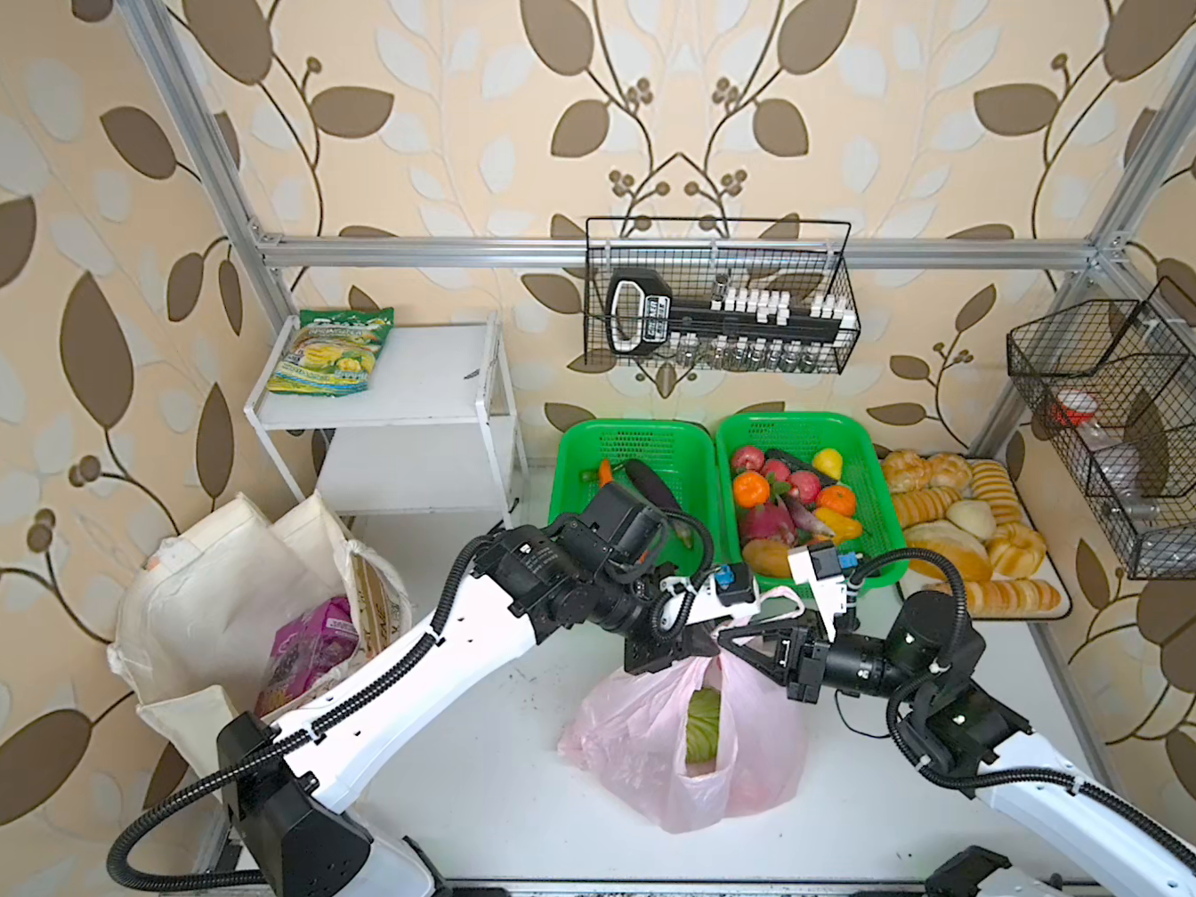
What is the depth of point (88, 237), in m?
0.679
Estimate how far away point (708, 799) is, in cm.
64.8
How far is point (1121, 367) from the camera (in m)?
0.859
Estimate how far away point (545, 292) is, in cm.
98.7
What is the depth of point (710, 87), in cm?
79.0
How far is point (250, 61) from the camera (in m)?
0.776
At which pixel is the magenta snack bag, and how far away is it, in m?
(325, 634), 0.838 m
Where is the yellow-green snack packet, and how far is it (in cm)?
(332, 353), 85.4 cm
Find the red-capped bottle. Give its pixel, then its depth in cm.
(1076, 408), 82.1 cm
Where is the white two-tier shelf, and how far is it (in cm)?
(434, 426), 82.5 cm
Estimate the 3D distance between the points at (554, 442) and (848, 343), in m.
0.535
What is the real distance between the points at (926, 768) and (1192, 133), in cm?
83.8
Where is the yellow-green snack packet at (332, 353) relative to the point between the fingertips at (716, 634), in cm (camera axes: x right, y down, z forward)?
-47.4, -33.5, 18.9
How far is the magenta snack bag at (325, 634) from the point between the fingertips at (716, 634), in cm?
50.7
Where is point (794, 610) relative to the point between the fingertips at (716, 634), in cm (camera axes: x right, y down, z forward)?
7.4, -2.7, -1.9
